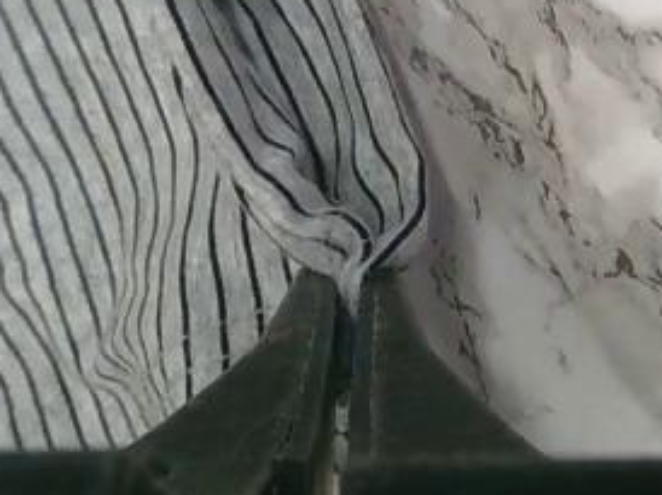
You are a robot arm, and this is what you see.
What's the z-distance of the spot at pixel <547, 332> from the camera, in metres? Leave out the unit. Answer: 0.181
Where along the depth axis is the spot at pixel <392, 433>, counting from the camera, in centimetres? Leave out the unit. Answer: 8.5
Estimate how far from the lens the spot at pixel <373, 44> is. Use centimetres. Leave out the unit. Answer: 17.7
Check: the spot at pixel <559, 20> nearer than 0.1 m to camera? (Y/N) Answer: N
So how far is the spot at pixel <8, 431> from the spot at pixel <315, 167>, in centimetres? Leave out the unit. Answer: 8.7
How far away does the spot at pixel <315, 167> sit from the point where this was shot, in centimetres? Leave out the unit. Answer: 18.0
